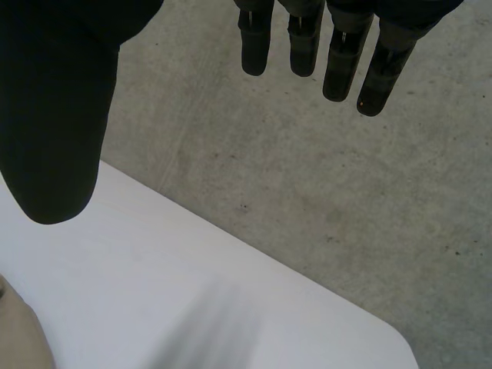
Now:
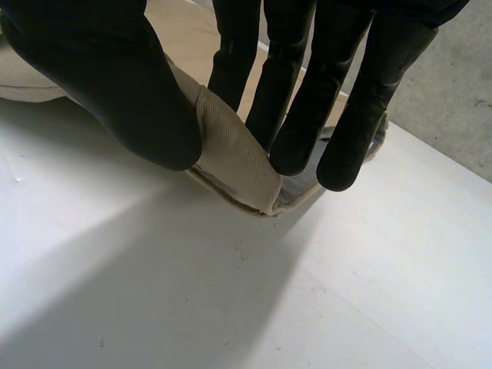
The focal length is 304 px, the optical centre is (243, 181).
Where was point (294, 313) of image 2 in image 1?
out of view
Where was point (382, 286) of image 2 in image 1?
out of view
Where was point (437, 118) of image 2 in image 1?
[302, 252]
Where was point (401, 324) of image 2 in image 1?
out of view
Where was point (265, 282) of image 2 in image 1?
out of view
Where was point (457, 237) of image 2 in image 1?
out of view
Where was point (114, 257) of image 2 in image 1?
out of view
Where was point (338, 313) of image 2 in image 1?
out of view
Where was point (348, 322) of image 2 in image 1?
out of view
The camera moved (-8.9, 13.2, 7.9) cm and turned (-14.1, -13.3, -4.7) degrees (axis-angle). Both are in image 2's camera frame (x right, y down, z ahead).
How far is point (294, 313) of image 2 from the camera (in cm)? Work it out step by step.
Same point in image 1: out of view, so can't triangulate
Estimated depth ≈ 15.1 cm
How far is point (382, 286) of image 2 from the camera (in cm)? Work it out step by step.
Same point in image 1: out of view, so can't triangulate
Estimated depth ≈ 19.2 cm
